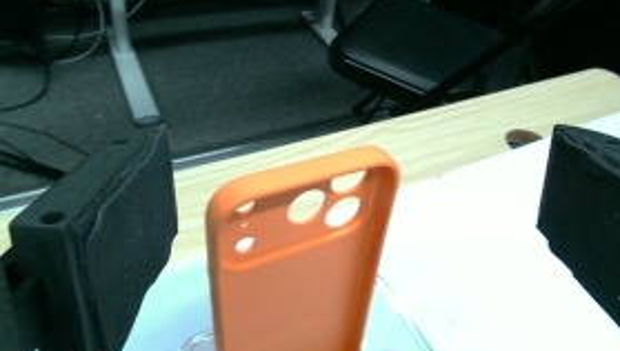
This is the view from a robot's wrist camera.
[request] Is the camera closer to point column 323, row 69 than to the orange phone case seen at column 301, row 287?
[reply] no
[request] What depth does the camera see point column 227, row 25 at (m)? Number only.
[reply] 1.816
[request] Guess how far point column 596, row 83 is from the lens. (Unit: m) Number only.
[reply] 0.595
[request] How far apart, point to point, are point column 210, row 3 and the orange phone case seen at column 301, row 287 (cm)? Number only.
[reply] 190.5
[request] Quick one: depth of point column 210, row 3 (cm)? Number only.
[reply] 192.0
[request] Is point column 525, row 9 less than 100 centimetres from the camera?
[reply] yes
